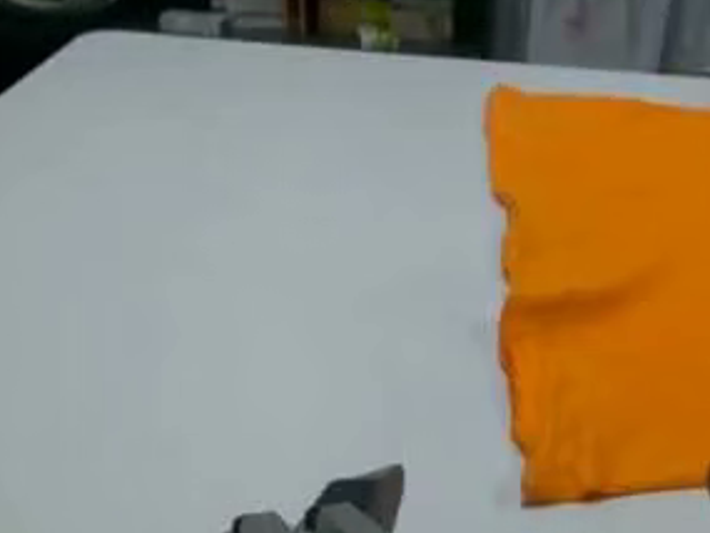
### Tell me the distance from the viewpoint to the spot at pixel x=656, y=367.
[a] 10 inches
[b] 7 inches
[c] 14 inches
[d] 21 inches
[c] 14 inches

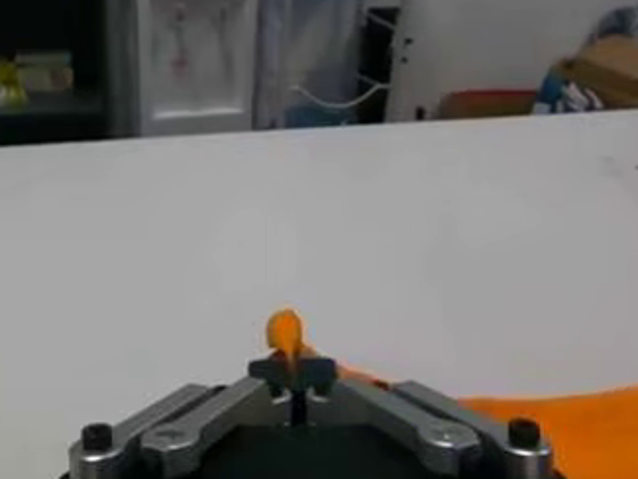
### Tell me the distance from the viewpoint to the spot at pixel x=462, y=83.
[a] 92 inches
[b] 45 inches
[a] 92 inches

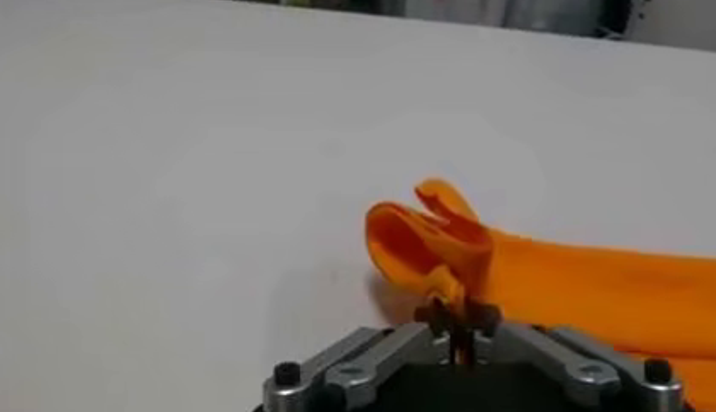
### Tell me the distance from the viewpoint to the spot at pixel x=268, y=234.
[a] 8 inches
[b] 12 inches
[b] 12 inches

